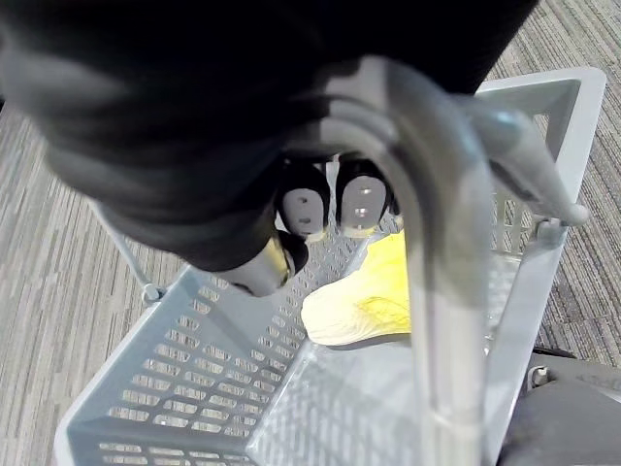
What's the camera depth reading for the spot at (334, 442)?
Around 299 mm
Distance to the spot at (288, 375) exceeds distance to the spot at (455, 410) by how much?
Around 279 mm
How far does the spot at (334, 442) sit from the spot at (288, 375)?
Around 87 mm
Give an estimate of the distance between the spot at (455, 410) and the spot at (261, 326).
Around 258 mm
